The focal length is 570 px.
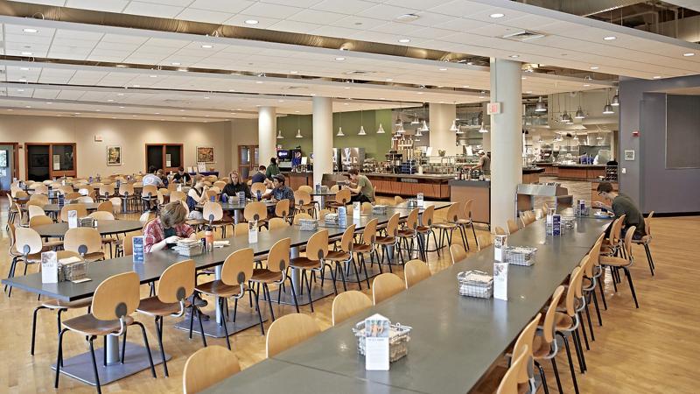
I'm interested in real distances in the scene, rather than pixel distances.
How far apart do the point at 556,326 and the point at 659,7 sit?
791 cm

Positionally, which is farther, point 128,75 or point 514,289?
point 128,75

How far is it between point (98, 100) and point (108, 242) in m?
9.49

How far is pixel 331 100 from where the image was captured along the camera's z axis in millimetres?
16266

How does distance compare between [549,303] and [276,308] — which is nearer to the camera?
[549,303]

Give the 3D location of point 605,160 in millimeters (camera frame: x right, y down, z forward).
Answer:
(9991, -1422, 22219)

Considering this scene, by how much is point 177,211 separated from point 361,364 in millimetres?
3295

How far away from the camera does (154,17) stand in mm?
7406

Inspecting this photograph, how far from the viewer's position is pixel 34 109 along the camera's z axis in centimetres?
1827

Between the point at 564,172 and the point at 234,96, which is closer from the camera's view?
the point at 234,96

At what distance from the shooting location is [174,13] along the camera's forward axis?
614 cm

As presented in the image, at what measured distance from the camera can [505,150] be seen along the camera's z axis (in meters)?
10.2

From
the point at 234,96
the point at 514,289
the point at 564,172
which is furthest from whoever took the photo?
the point at 564,172

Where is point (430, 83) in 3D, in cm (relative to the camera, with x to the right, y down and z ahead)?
(188, -263, 1314)

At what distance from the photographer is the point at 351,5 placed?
5.89 m

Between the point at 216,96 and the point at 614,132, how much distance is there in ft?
50.2

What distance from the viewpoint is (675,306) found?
614cm

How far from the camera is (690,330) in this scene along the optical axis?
17.6ft

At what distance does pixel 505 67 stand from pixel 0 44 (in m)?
7.95

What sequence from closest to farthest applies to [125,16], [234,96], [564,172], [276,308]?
[276,308]
[125,16]
[234,96]
[564,172]

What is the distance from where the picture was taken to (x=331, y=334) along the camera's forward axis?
2969mm

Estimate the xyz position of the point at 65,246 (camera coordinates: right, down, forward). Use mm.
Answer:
(-2979, 517, 5934)

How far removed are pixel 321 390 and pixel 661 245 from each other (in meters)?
9.33
